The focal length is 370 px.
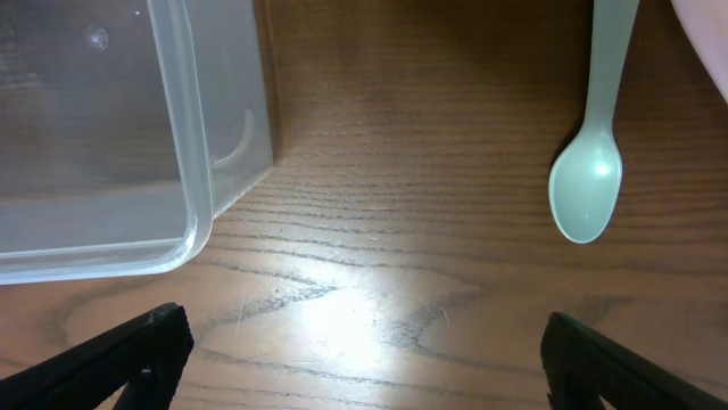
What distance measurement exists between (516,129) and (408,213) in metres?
0.069

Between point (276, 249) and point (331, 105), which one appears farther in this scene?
point (276, 249)

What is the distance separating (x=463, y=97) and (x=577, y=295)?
12.6cm

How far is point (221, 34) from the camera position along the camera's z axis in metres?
0.184

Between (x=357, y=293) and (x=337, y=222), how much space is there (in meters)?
0.044

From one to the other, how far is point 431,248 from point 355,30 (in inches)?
4.70

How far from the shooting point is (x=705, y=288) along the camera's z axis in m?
0.195

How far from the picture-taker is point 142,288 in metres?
0.228

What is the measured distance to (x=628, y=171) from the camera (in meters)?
0.184

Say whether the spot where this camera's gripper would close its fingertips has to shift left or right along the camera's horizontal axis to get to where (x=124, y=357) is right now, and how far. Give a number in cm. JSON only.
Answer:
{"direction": "left", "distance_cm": 4.6}

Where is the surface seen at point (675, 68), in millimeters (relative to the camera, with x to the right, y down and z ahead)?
(146, -63, 170)

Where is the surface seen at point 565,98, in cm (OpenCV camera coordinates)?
(10.0, -5.1, 17.8)

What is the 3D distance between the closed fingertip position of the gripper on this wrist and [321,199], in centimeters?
11.6

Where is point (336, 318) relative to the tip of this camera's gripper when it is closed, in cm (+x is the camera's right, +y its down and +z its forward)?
(-1.4, 3.4, 12.5)

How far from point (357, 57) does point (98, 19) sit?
135mm

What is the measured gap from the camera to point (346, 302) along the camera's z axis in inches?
8.54

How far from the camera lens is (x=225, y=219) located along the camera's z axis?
21.1cm

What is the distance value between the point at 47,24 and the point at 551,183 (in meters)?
0.272

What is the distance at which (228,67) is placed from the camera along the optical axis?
0.189 m

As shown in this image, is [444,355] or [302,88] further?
[444,355]

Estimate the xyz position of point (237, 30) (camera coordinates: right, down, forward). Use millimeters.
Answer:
(-62, -86, 183)

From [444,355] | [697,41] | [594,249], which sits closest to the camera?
[697,41]

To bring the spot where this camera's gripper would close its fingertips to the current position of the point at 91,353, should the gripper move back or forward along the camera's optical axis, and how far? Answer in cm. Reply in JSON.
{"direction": "back", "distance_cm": 3.0}

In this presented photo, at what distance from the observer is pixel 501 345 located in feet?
0.705

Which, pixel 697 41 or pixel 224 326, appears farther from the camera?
pixel 224 326

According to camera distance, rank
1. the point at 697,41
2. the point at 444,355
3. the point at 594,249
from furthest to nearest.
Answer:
the point at 444,355 > the point at 594,249 > the point at 697,41

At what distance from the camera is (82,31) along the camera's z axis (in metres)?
0.190
